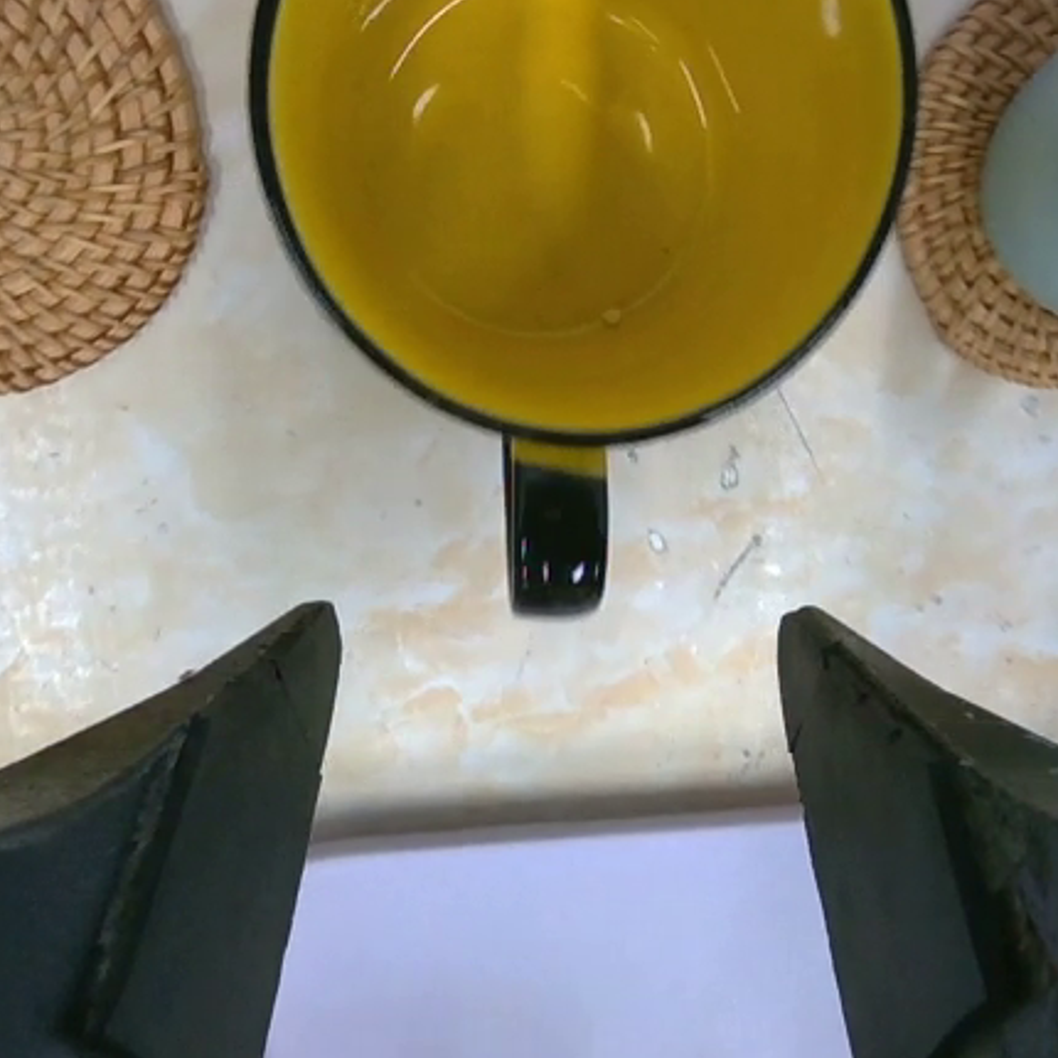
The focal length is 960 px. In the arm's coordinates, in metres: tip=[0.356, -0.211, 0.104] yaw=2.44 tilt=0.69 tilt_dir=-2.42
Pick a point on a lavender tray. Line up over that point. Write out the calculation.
Lavender tray: at (567, 950)
Where the gripper would land: (554, 616)
Gap right in the image ≈ 0.010 m
Gap up in the image ≈ -0.122 m
Image right, in the arm's axes = (cos(yaw), sin(yaw)) = (cos(2.44), sin(2.44)) = (-0.764, 0.645)
Image up, in the arm's axes = (-sin(yaw), cos(yaw)) = (-0.645, -0.764)
Move = gap right × image right + gap up × image up = 0.010 × (-0.764, 0.645) + (-0.122) × (-0.645, -0.764) = (0.071, 0.100) m
Target = tip + move = (0.356, -0.211) + (0.071, 0.100) = (0.427, -0.111) m
Distance to move = √(0.071² + 0.100²) = 0.123 m
Lined up before the move (within 0.02 m)? 0.123 ≥ 0.02, so no
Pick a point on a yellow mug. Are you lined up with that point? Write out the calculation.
Yellow mug: at (579, 151)
Where the gripper would land: (554, 616)
Gap right in the image ≈ 0.013 m
Gap up in the image ≈ 0.083 m
Image right, in the arm's axes = (cos(yaw), sin(yaw)) = (cos(2.44), sin(2.44)) = (-0.764, 0.645)
Image up, in the arm's axes = (-sin(yaw), cos(yaw)) = (-0.645, -0.764)
Move = gap right × image right + gap up × image up = 0.013 × (-0.764, 0.645) + 0.083 × (-0.645, -0.764) = (-0.063, -0.055) m
Target = tip + move = (0.356, -0.211) + (-0.063, -0.055) = (0.293, -0.266) m
Distance to move = √((-0.063)² + (-0.055)²) = 0.084 m
Lined up (within 0.02 m)? 0.084 ≥ 0.02, so no
